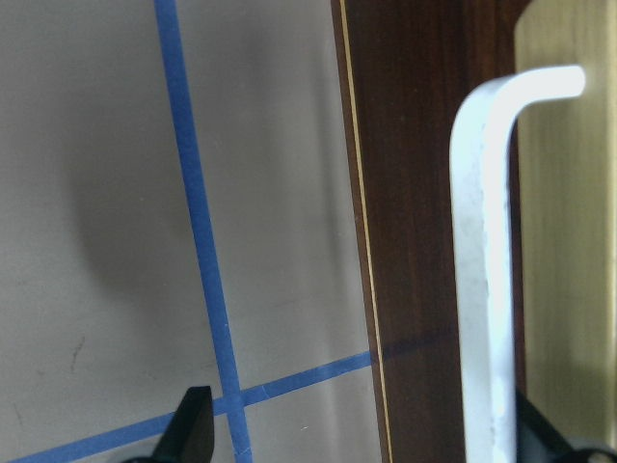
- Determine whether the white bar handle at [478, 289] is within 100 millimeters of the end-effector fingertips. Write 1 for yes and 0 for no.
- 1
